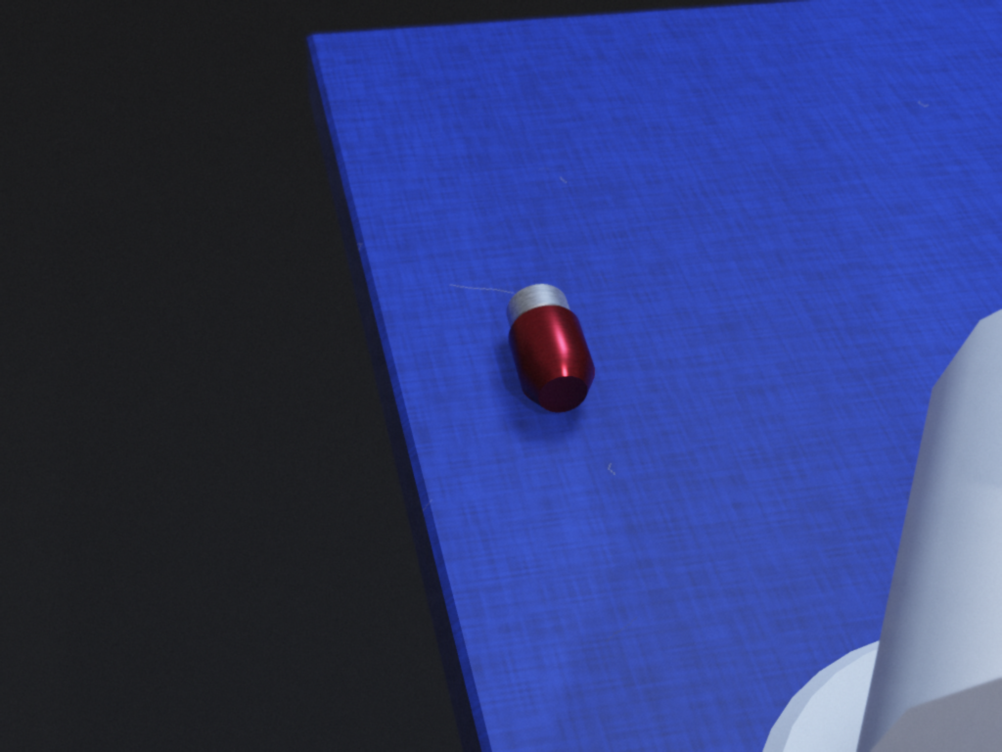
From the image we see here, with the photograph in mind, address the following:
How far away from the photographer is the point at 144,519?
1489 millimetres

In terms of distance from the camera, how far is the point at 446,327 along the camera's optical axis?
463mm

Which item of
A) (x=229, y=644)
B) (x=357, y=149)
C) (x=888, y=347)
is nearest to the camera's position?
(x=888, y=347)

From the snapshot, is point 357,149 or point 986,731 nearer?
point 986,731

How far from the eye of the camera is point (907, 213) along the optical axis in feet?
1.697

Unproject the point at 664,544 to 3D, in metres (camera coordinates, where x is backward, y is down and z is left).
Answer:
(-0.404, 0.044, -0.043)

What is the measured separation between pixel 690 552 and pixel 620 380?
0.067 m

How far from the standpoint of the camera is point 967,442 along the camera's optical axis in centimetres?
26.1

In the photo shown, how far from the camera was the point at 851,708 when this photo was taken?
1.068 ft

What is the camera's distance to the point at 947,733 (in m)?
0.223

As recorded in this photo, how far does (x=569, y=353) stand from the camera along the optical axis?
42.6 centimetres

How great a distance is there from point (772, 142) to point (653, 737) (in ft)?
0.839

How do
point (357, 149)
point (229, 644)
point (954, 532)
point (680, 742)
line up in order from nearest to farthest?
point (954, 532)
point (680, 742)
point (357, 149)
point (229, 644)

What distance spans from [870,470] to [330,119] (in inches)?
9.05

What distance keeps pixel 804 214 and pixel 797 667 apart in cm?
18.7

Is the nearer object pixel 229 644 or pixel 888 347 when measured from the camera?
pixel 888 347

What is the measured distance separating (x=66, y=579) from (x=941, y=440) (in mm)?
1262

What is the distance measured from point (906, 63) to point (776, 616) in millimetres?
282

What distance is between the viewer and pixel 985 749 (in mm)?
223

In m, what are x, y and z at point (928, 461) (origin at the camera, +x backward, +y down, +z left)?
(-0.278, 0.015, -0.076)

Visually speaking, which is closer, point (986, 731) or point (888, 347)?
point (986, 731)

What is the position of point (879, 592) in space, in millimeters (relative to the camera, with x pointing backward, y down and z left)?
(-395, 55, -96)

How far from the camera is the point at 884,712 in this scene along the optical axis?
0.233m
